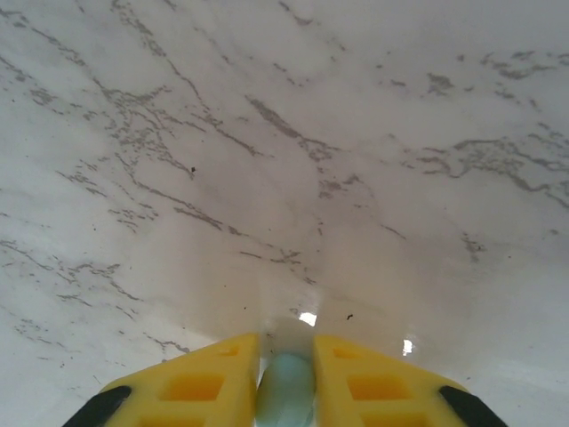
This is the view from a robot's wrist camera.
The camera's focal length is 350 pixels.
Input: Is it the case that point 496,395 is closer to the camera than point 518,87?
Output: No
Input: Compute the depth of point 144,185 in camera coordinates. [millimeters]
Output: 83
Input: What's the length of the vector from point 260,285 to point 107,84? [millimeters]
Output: 58
